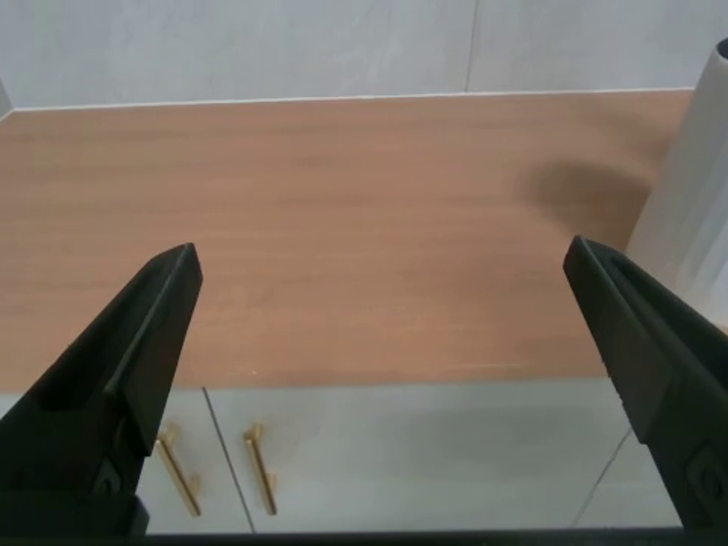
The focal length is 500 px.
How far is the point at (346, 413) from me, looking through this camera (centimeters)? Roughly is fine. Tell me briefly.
Its depth is about 42 centimetres.
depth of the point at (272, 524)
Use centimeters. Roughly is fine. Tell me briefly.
Depth: 57 centimetres.
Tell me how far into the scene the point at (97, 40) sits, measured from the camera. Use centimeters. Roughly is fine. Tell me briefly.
Approximately 73 centimetres.
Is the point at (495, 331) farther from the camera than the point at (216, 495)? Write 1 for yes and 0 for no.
0
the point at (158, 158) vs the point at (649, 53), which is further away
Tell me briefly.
Probably the point at (649, 53).
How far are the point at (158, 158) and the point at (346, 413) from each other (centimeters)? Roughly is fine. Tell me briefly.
They're about 43 centimetres apart.
